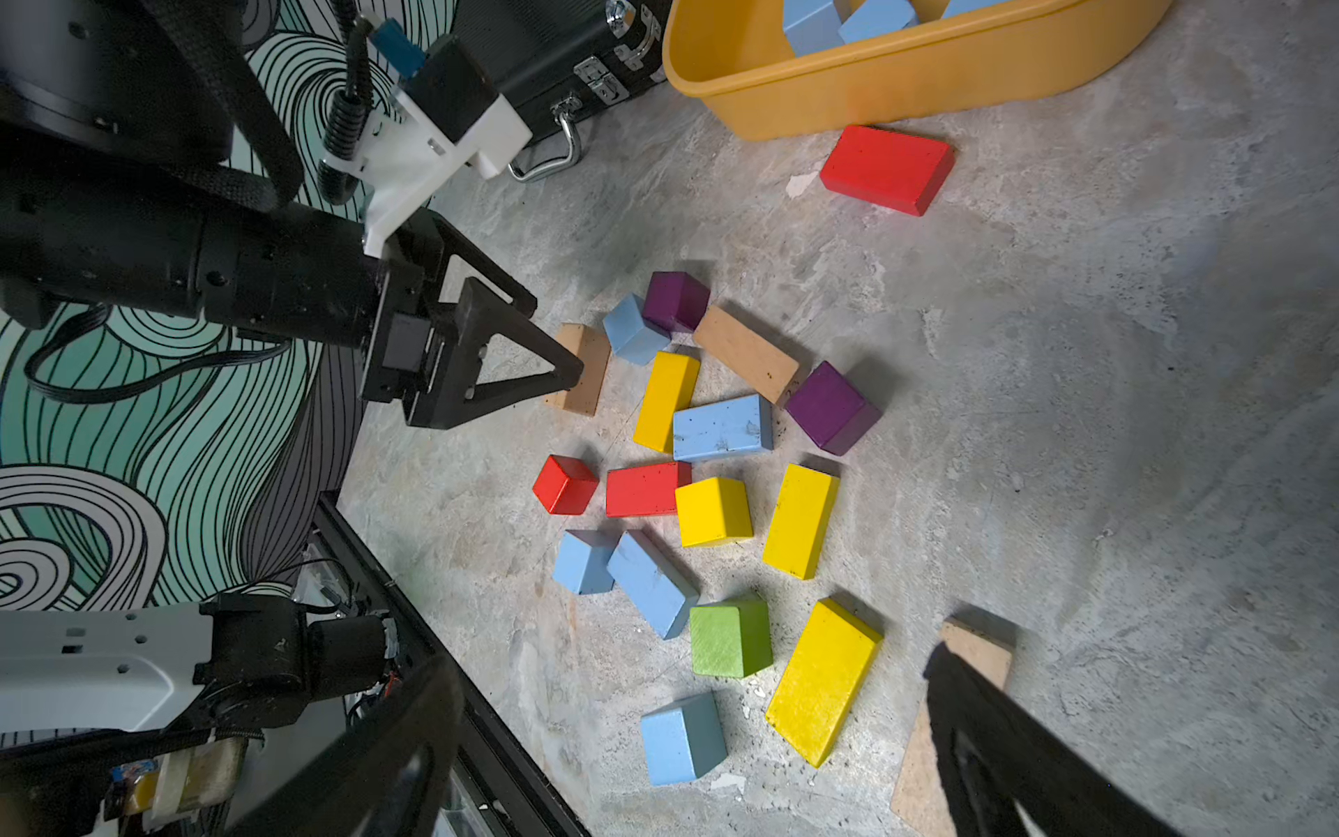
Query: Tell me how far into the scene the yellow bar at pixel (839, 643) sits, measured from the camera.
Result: 0.213 m
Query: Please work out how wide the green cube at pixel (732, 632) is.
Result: 0.040 m
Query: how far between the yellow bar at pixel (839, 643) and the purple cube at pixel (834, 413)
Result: 0.097 m
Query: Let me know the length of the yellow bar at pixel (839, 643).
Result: 0.063 m
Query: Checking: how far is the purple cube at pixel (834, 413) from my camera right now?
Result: 0.221 m
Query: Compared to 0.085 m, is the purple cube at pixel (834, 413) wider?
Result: No
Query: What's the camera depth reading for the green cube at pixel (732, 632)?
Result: 0.228 m
